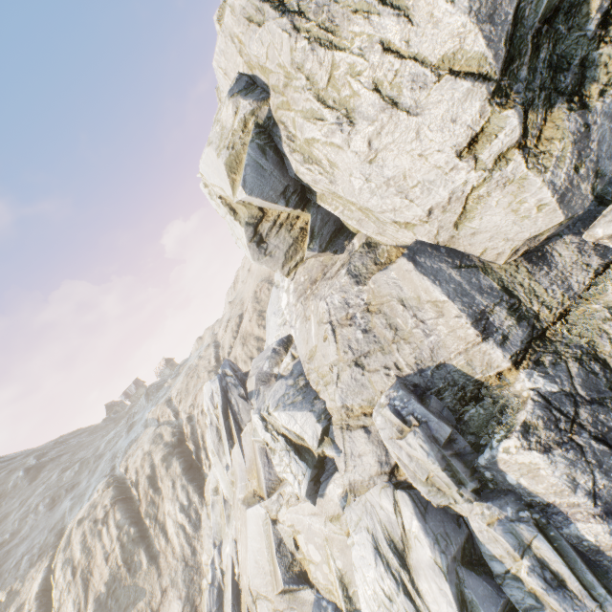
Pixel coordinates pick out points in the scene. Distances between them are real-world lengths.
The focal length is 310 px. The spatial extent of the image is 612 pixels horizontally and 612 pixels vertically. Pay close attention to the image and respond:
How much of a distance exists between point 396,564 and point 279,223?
50.4 ft

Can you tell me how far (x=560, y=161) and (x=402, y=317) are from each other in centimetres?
667

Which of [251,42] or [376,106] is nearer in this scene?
[376,106]

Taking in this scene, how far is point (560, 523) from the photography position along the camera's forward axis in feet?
27.9

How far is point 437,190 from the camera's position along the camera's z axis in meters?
9.78

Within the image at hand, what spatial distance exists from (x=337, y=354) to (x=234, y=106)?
11723mm

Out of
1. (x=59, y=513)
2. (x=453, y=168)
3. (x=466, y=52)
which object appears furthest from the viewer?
(x=59, y=513)

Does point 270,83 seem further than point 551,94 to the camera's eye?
Yes

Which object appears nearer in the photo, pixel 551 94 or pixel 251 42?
pixel 551 94

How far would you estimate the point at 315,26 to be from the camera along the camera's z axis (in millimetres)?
9570

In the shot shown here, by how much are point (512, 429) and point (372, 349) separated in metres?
5.50

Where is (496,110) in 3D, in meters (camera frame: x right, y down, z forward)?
(4.81, -4.93, 7.71)

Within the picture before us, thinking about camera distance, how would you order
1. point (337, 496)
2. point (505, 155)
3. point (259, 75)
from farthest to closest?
point (337, 496) → point (259, 75) → point (505, 155)

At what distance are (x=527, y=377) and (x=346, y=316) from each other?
709cm

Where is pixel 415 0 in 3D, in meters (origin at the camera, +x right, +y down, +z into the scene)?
(2.72, -7.58, 7.59)

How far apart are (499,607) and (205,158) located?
2107cm

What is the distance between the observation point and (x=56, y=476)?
5762 cm

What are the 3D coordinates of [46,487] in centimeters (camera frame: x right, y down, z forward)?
(-4727, 3300, 5572)

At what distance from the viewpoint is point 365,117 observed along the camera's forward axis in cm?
978

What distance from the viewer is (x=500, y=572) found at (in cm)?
889

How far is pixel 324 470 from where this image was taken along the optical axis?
1469 cm

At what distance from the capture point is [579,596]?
7.79 m

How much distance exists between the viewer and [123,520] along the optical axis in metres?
29.8
